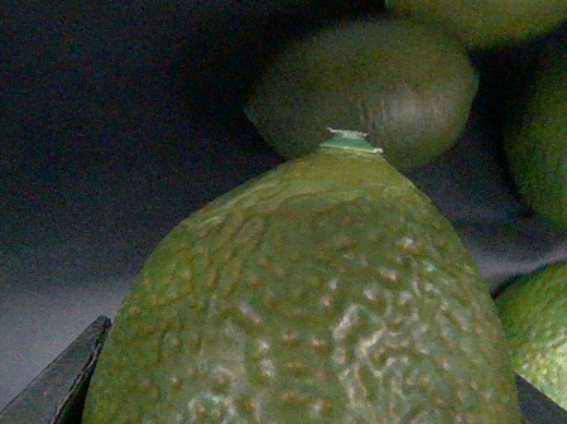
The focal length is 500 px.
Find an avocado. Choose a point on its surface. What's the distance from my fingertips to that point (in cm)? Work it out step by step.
Where the fingertips would meet: at (268, 336), depth ≈ 10.0 cm
Avocado: at (303, 293), depth ≈ 5.9 cm
Ahead = object depth - fingertip depth = 5.9 - 10.0 = -4.1 cm
Right of the fingertips ≈ 0.1 cm
Down from the fingertips ≈ -1.4 cm
Straight-line distance = √(ahead² + right² + down²) = √((-4.1)² + 0.1² + (-1.4)²) = 4.3 cm
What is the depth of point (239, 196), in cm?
7.1
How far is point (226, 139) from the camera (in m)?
0.23
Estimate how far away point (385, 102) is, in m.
0.18
